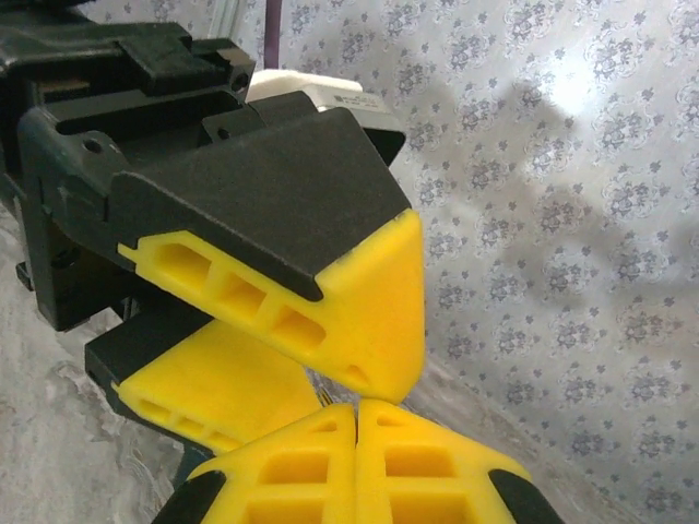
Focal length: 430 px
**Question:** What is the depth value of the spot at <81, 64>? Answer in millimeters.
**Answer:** 83 millimeters.

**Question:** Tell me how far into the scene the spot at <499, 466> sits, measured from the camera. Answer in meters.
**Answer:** 0.06 meters.

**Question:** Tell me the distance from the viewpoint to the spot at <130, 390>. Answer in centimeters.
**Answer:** 11 centimeters.

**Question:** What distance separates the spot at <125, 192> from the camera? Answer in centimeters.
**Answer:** 7 centimeters.

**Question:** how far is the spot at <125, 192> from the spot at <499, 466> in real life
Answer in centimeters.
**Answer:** 8 centimeters.

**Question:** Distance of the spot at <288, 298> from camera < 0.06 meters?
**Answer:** Nope.

